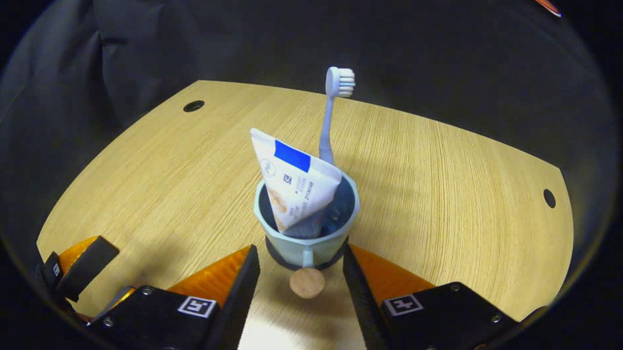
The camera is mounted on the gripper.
How far does the wooden desktop near (455,180) lie from the point of view of this shot in inches? Answer in JSON.
Answer: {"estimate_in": 11.8}
Which object has the greater depth, the surface at (390,94) or the surface at (249,82)? Answer in JSON.
Answer: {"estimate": "surface at (249,82)"}
Camera-to-surface at (149,139) range in inches? Answer in JSON.
Answer: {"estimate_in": 15.0}
Estimate depth: the surface at (349,40). Measure in inches. Answer in JSON.
Answer: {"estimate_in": 12.6}
